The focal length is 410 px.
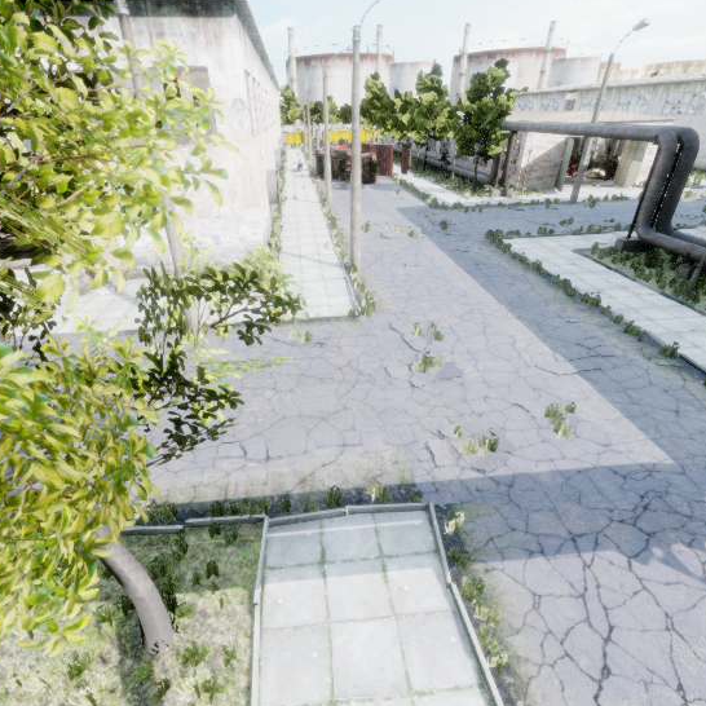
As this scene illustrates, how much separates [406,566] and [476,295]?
41.5 feet

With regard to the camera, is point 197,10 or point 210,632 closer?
point 210,632

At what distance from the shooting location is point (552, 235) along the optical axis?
24.9 meters

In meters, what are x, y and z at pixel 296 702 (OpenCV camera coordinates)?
(-0.74, 4.56, 5.09)

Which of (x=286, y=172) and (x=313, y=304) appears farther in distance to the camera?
(x=286, y=172)

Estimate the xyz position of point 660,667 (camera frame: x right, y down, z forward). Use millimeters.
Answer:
(4140, 4268, 5566)

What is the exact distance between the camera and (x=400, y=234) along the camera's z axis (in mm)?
25727

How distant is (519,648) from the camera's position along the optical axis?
573cm

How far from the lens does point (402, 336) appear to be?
554 inches

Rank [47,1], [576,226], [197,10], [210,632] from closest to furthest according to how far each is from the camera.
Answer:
[47,1] < [210,632] < [197,10] < [576,226]

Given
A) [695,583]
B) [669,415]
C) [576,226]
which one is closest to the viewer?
[695,583]

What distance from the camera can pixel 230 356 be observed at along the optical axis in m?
13.0

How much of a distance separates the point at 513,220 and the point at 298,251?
15026 mm

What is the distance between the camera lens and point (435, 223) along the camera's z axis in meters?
28.0

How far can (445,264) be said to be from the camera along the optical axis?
2072 centimetres

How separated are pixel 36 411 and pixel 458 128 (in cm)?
3726

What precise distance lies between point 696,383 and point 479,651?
1015 centimetres

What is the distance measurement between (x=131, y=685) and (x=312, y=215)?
29.8 meters

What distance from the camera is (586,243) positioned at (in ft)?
77.0

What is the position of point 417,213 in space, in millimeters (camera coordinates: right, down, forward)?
(4529, -9943, 30822)

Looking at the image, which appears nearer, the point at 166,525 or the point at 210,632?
the point at 210,632

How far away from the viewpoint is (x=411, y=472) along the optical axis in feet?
28.4

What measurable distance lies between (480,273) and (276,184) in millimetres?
14028
